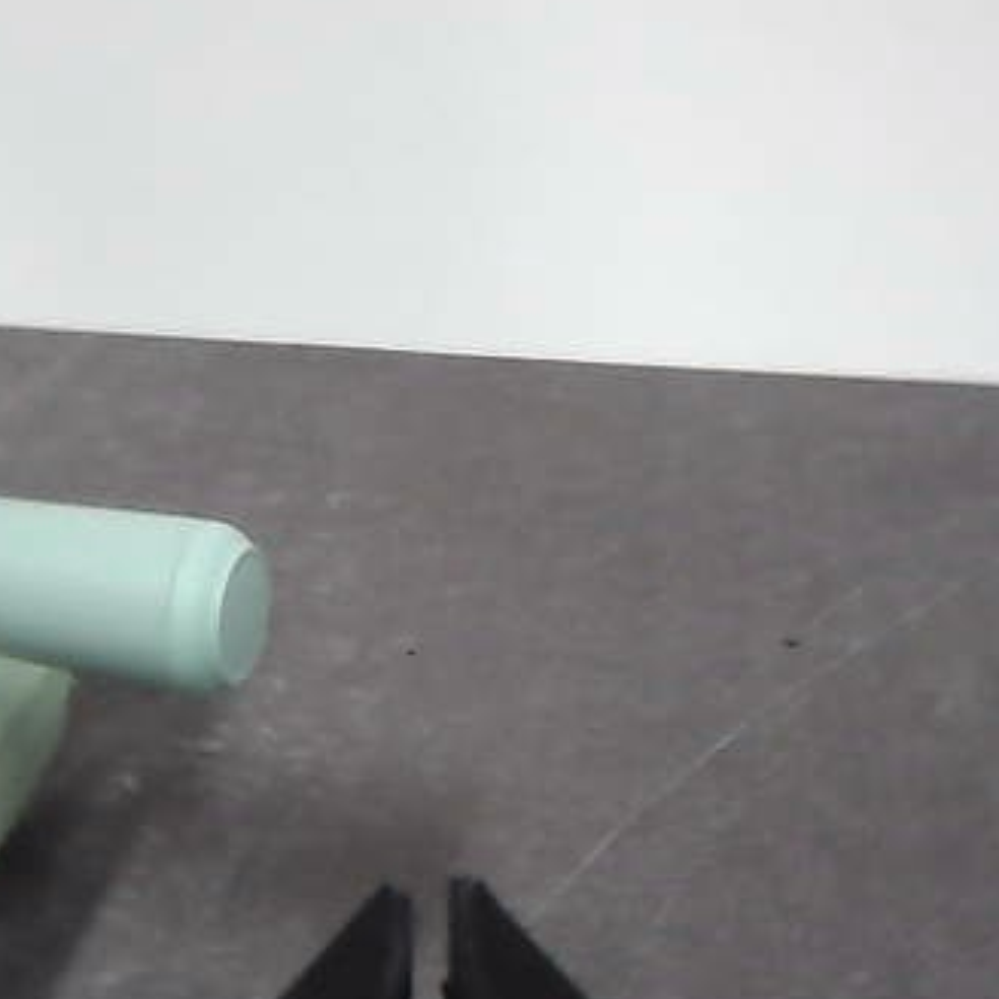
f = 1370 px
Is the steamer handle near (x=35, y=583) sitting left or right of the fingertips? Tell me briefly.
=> Left, judging by the image.
